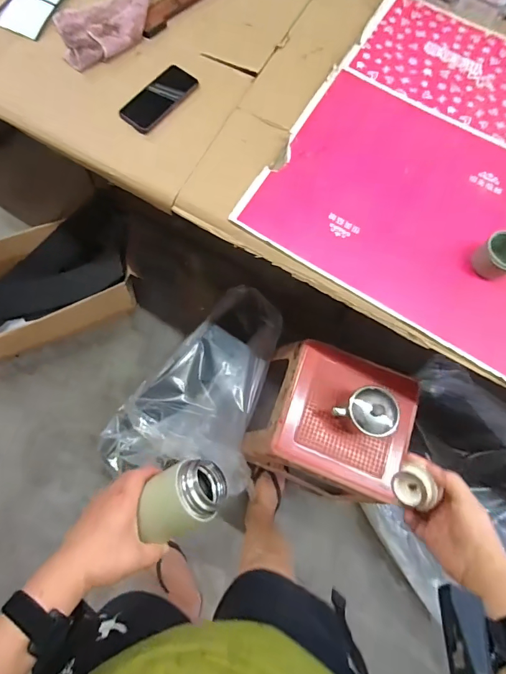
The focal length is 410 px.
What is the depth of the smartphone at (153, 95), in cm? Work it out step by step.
Edge pixels: (130, 126), (188, 73)
Actual size across the view ≈ 15.8 cm
Apparent size = √((188 − 130)² + (126 − 73)²) = 79 px
Distance = focal length × actual size ÷ apparent size = 410 × 15.8 ÷ 79 = 82.0 cm
